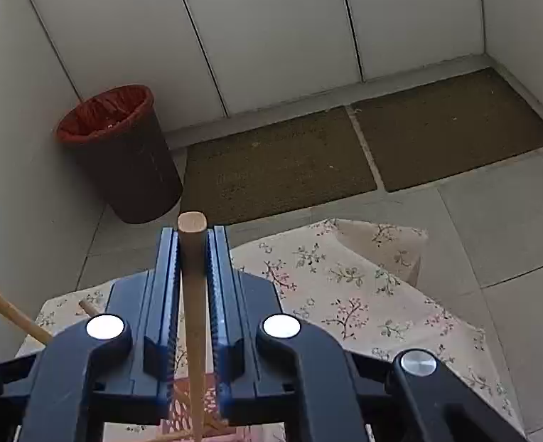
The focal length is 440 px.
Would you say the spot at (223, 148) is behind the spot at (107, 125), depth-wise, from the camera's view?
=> Yes.
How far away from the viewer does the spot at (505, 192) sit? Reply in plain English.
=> Approximately 0.89 meters.
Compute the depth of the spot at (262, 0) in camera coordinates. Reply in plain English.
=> 0.99 meters.
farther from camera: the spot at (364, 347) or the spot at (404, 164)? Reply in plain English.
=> Looks like the spot at (404, 164).
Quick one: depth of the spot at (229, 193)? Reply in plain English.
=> The camera is 1.13 meters from the spot at (229, 193).
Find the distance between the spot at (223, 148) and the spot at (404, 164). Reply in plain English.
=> Straight line: 0.53 meters.
